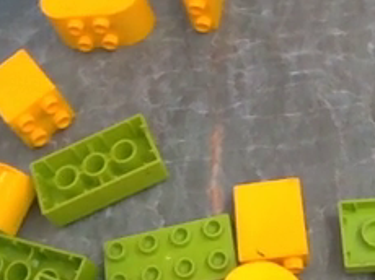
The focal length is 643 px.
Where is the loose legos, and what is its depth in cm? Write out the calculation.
Pixel: (162, 253)
Endpoints: (106, 274), (234, 245)
Size in pixels = √((234 - 106)² + (274 - 245)²) = 131 px
Actual size ≈ 6.3 cm
Distance from the camera = focal length · actual size / size in pixels = 643 · 6.3 / 131 = 30.9 cm
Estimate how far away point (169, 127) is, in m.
0.355
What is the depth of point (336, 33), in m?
0.366
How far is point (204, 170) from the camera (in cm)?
33.6
